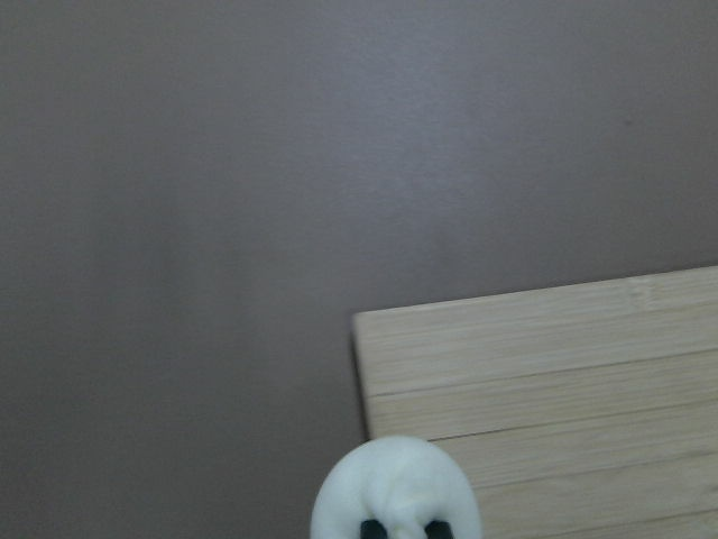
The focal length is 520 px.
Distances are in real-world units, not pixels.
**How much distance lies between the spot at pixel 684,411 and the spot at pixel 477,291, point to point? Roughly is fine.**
11 cm

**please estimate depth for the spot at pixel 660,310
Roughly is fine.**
26 cm

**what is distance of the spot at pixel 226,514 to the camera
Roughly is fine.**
24 cm

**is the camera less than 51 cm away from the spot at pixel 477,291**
Yes

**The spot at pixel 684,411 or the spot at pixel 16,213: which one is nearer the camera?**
The spot at pixel 684,411

